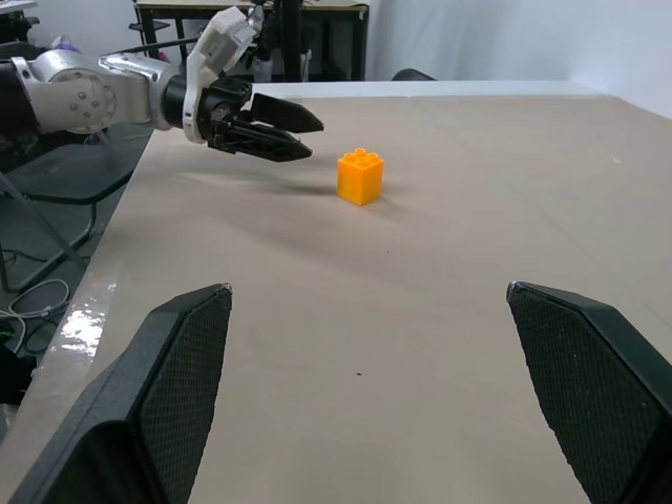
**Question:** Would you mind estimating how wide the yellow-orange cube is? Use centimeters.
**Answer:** About 4.1 centimeters.

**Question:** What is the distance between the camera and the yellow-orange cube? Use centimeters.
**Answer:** About 36.3 centimeters.

